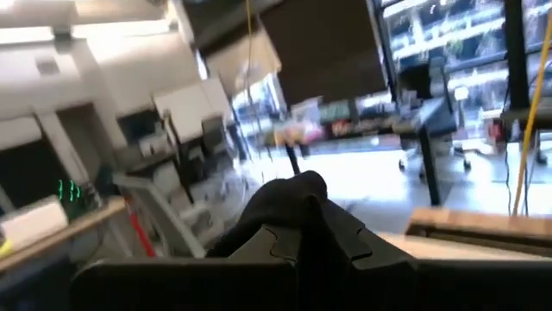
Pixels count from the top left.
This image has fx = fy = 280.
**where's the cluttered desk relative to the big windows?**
in front of the windows

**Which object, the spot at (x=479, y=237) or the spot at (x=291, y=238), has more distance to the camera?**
The spot at (x=479, y=237)

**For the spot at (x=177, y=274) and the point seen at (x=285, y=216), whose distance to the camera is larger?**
The point seen at (x=285, y=216)

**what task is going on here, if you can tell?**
Can't tell for sure, the view is tilted and blurry and shows the room rather than a clear work area.

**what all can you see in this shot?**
A blurry, tilted office or lab with desks, chairs, big windows, hanging yellow cables and a dark gripper up front.

